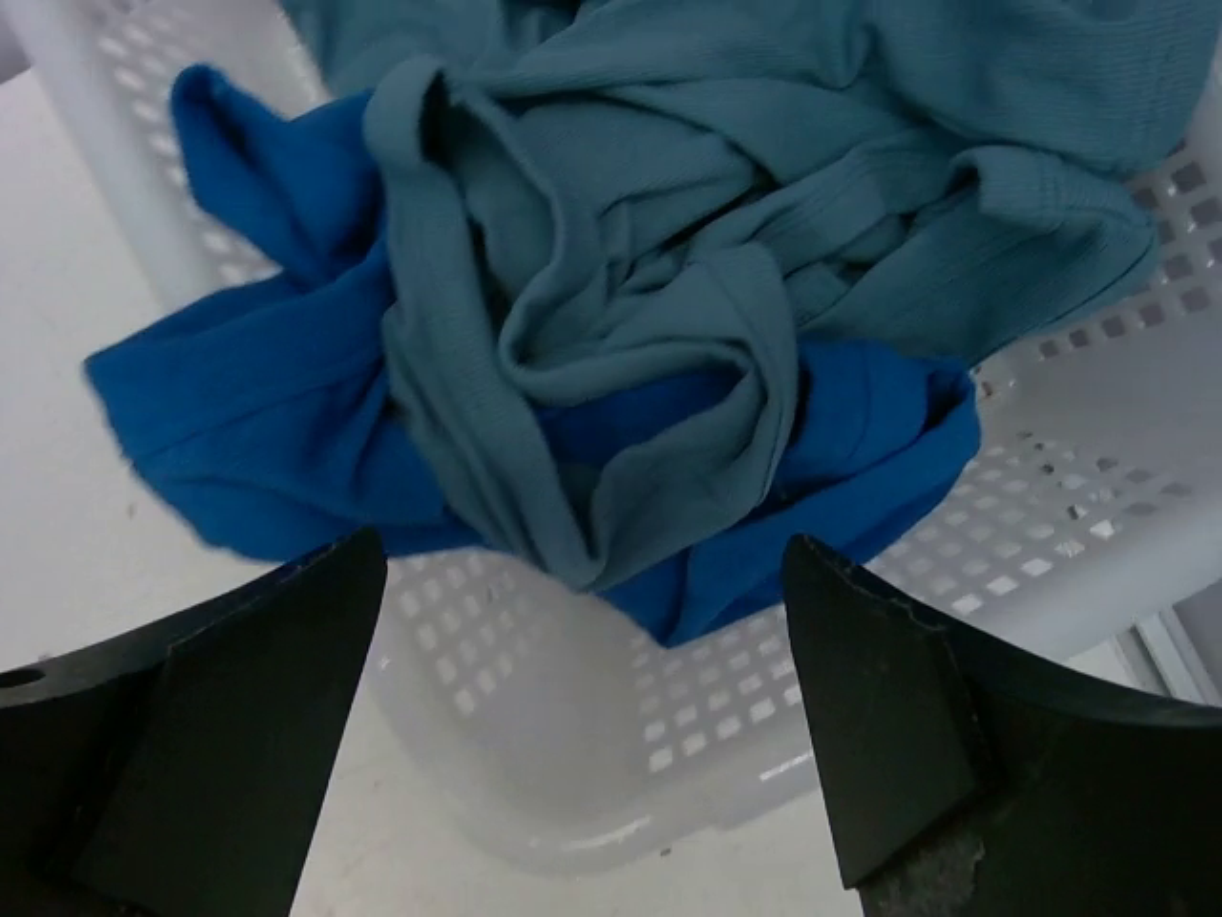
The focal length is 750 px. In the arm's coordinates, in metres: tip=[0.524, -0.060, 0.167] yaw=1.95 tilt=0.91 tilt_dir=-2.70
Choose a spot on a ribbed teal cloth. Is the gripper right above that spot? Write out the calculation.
Ribbed teal cloth: pixel (642, 191)
Going straight down, the gripper lands at: (608, 532)
Error right in the picture ≈ 0.009 m
Error up in the picture ≈ 0.100 m
Picture right, in the arm's axes = (cos(yaw), sin(yaw)) = (cos(1.95), sin(1.95)) = (-0.370, 0.929)
Picture up, in the arm's axes = (-sin(yaw), cos(yaw)) = (-0.929, -0.370)
Move = error right × picture right + error up × picture up = 0.009 × (-0.370, 0.929) + 0.100 × (-0.929, -0.370) = (-0.096, -0.029) m
Goal = tip + move = (0.524, -0.060) + (-0.096, -0.029) = (0.428, -0.089) m
Distance to move = √((-0.096)² + (-0.029)²) = 0.100 m
Lined up (within 0.02 m)? 0.100 ≥ 0.02, so no
